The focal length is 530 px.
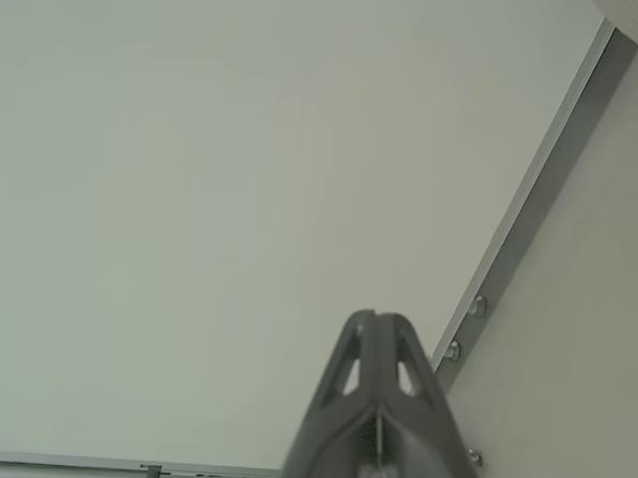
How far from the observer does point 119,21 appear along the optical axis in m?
0.677

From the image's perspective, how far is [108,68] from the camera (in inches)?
27.52

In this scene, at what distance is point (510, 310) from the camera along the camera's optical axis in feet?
3.176

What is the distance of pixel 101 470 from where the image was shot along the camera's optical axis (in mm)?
1016

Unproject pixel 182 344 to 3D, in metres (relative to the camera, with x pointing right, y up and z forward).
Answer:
(-0.228, -0.176, 0.909)

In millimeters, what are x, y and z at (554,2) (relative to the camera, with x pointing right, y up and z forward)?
(304, 304, 733)

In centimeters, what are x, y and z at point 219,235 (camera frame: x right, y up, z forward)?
(-14.6, 0.4, 82.4)

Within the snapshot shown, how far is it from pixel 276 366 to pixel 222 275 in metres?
0.214

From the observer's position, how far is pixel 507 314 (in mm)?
979

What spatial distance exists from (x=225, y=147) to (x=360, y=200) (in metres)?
0.207

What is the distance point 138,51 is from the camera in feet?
2.278

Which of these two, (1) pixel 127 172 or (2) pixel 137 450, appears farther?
(2) pixel 137 450

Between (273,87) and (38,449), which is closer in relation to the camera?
(273,87)

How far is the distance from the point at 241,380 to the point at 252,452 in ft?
0.688

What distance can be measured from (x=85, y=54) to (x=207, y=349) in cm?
46.9

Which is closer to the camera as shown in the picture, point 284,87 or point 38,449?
point 284,87

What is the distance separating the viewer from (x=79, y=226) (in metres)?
0.785

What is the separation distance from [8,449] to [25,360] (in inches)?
8.76

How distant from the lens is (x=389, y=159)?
81.2 centimetres

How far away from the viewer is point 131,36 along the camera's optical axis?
0.687 m

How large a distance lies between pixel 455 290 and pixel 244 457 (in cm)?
55.1
